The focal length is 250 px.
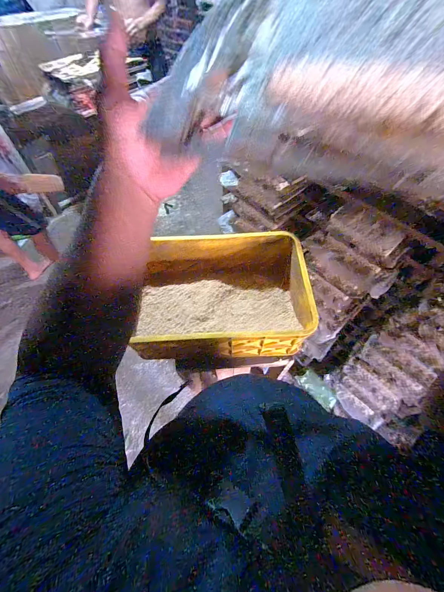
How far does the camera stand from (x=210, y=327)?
77.1 centimetres

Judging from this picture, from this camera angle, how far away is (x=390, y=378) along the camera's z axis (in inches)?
42.62

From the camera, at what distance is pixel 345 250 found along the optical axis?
0.890 metres

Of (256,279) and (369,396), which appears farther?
(369,396)

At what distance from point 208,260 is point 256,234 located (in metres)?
0.206

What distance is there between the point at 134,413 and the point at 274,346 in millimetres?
981

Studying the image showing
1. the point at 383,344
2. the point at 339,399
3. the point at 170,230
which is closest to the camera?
the point at 383,344

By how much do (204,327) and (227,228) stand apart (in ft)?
2.032

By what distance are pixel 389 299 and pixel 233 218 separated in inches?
28.71

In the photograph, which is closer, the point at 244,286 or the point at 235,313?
the point at 235,313

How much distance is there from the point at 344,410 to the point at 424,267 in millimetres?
925

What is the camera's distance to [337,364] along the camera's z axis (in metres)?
1.289

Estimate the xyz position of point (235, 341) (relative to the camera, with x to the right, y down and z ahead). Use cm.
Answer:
(4.1, 13.4, 73.1)

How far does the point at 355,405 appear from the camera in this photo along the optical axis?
51.65 inches

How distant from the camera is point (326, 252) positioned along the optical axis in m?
0.944

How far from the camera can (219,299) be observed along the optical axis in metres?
0.878

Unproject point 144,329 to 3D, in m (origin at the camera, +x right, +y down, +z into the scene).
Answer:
(-0.264, 0.114, 0.843)

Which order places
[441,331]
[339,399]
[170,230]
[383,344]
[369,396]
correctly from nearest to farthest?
[441,331] → [383,344] → [369,396] → [339,399] → [170,230]

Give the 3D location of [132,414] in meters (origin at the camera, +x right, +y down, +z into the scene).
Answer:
(-0.491, 0.648, 1.356)

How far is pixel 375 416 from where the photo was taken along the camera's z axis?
1260 millimetres

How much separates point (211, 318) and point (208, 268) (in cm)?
23.5

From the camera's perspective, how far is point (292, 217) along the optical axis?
96.2cm

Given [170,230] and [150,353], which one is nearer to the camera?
[150,353]
